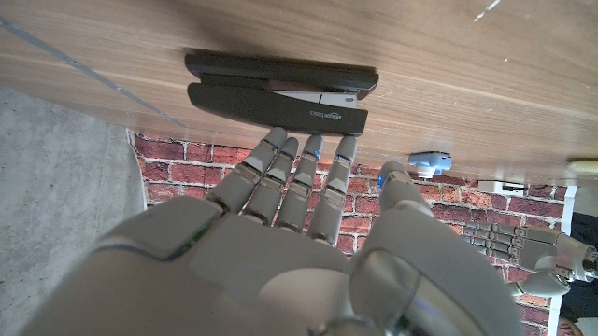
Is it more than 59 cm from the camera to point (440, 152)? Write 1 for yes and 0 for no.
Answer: 0
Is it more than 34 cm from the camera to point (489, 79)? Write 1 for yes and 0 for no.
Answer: 0
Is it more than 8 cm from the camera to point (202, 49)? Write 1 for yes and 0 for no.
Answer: 1
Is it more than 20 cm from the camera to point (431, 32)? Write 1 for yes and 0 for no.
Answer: 0
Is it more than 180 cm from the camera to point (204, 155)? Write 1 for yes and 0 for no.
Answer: 0
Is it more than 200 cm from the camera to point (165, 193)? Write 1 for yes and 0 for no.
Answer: 0
